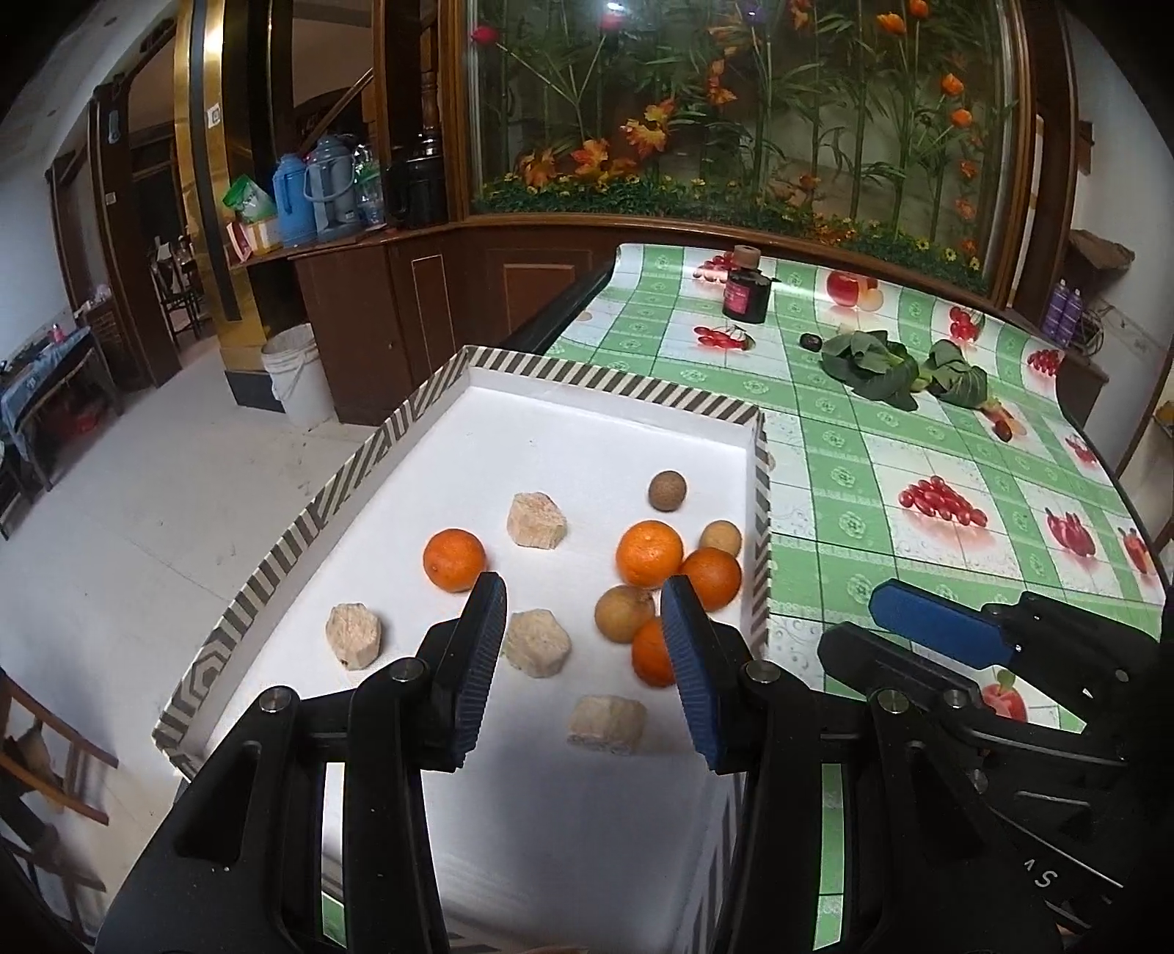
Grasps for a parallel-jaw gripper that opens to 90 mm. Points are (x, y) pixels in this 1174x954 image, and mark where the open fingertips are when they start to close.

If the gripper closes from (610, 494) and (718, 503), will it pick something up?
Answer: Yes

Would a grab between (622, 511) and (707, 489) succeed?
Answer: Yes

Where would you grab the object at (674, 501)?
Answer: [[652, 464], [682, 537]]

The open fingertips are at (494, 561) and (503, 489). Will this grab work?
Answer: No

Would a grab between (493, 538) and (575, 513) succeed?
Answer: Yes

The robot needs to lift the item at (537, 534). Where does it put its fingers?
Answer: [[489, 528], [585, 525]]

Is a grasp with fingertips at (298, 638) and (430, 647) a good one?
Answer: Yes

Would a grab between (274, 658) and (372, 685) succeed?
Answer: No

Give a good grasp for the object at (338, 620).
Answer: [[321, 636], [403, 650]]

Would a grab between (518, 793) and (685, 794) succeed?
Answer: No

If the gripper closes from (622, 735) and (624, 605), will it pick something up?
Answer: No

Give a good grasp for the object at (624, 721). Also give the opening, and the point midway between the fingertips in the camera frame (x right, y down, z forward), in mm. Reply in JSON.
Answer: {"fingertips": [[597, 776], [611, 686]], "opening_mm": 41, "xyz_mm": [9, 101, 162]}

